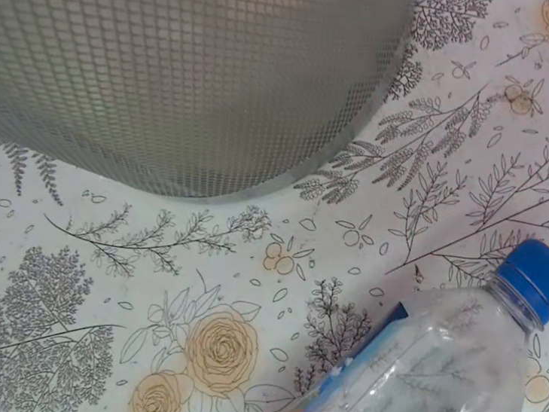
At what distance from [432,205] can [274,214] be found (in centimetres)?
8.4

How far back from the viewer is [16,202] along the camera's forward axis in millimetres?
345

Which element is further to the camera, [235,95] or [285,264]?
[285,264]

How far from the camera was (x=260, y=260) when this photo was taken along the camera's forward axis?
0.906ft

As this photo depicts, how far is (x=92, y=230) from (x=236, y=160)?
11.8cm

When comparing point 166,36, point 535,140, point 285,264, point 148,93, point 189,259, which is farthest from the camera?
point 189,259

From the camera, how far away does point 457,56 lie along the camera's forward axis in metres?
0.261

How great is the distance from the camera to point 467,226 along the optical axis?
236 mm

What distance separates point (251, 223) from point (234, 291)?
0.114 feet

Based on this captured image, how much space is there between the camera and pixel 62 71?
0.581ft

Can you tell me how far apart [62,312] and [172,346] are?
0.224ft

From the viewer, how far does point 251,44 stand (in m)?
0.189

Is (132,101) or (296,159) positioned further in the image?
(296,159)

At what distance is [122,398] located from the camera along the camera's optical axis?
28.7 cm

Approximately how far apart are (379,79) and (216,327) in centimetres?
14.3

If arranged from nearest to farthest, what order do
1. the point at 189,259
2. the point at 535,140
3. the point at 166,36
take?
the point at 166,36, the point at 535,140, the point at 189,259

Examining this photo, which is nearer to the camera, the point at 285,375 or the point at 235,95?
the point at 235,95

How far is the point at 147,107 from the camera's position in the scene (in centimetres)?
20.1

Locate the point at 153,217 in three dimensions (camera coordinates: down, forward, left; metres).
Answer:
(0.007, 0.308, 0.061)

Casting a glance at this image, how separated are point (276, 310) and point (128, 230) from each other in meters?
0.097

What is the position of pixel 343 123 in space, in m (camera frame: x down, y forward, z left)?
(-0.037, 0.252, -0.035)

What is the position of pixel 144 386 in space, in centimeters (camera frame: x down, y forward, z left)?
(8.8, 28.4, 6.4)

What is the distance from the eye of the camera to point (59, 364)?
1.008ft
